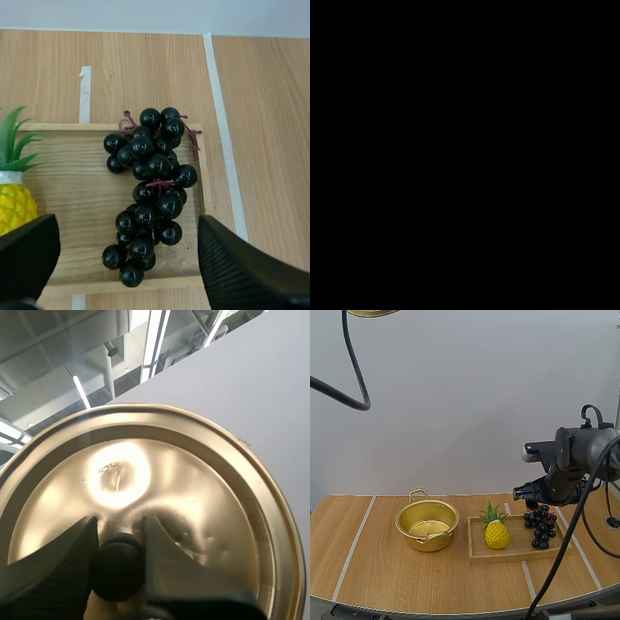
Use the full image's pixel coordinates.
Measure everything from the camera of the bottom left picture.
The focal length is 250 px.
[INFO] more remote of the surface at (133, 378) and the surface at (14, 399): The surface at (133, 378).
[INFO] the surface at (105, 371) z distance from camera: 2.18m.
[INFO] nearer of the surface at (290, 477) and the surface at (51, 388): The surface at (290, 477).
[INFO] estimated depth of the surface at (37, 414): 2.30m.
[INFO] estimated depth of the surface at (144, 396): 0.44m.
